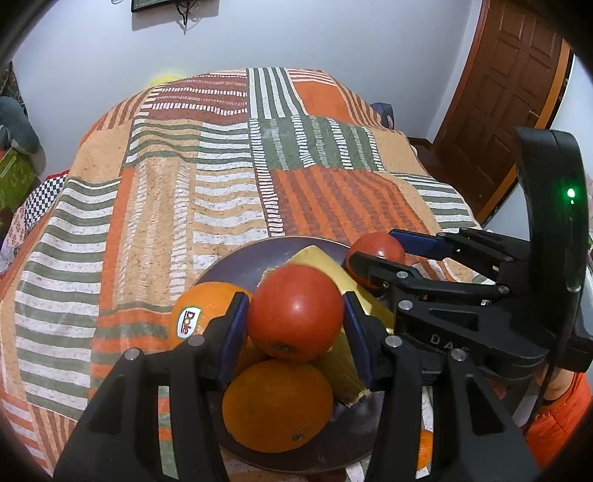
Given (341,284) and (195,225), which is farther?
(195,225)

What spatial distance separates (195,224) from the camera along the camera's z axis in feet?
0.656

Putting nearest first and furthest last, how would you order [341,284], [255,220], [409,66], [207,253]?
[341,284] → [207,253] → [255,220] → [409,66]

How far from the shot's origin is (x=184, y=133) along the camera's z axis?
278 millimetres

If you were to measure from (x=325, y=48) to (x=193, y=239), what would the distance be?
1.285 metres

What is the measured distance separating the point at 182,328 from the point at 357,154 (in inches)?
13.50

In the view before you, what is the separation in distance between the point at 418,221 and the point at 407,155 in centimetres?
21.9

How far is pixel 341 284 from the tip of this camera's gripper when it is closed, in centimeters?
4.5

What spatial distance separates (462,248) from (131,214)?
0.316 m

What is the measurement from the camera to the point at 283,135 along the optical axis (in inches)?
13.04

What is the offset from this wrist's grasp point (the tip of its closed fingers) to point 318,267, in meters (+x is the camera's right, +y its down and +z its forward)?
(0.016, -0.014, 0.038)

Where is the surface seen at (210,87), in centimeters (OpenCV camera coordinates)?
(-17.1, -30.0, 35.4)

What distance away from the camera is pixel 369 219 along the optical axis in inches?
9.48

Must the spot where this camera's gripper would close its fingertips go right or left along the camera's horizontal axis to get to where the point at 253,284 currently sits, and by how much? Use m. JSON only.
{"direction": "left", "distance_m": 0.034}

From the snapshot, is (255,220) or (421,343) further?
(255,220)

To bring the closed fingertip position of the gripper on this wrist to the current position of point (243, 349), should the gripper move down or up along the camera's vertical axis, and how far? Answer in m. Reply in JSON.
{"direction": "down", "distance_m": 0.025}

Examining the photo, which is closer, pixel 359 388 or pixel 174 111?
pixel 359 388

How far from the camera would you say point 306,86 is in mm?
432

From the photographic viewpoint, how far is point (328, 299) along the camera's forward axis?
10.0 cm

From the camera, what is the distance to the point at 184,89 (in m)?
0.324

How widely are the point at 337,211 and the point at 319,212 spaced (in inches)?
0.80

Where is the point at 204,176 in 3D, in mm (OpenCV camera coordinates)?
(-112, -76, 253)

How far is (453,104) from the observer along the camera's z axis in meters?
1.351

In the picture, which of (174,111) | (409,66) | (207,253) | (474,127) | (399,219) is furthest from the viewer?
(474,127)

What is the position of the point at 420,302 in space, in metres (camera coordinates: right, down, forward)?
(0.058, 0.030, 0.093)

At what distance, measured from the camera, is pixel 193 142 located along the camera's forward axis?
27.7 cm

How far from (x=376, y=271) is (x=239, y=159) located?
23.3 centimetres
